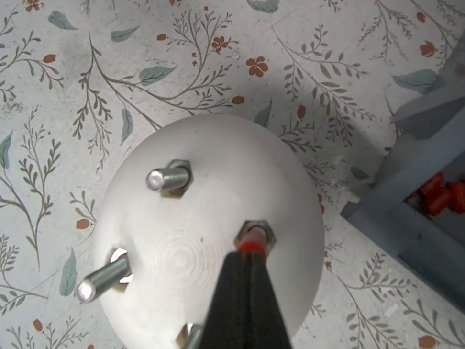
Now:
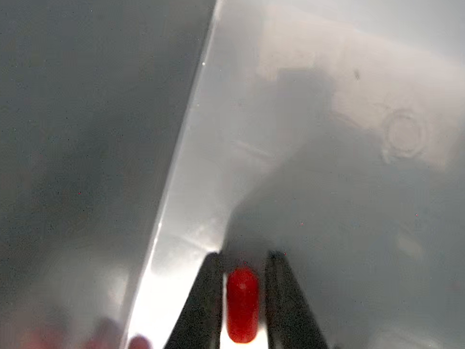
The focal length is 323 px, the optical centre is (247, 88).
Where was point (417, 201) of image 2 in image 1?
out of view
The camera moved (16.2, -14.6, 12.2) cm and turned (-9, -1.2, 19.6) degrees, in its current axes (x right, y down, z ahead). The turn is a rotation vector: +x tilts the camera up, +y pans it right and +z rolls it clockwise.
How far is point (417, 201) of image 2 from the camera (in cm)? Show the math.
Same point in image 1: out of view, so can't triangulate
Depth: about 8.9 cm
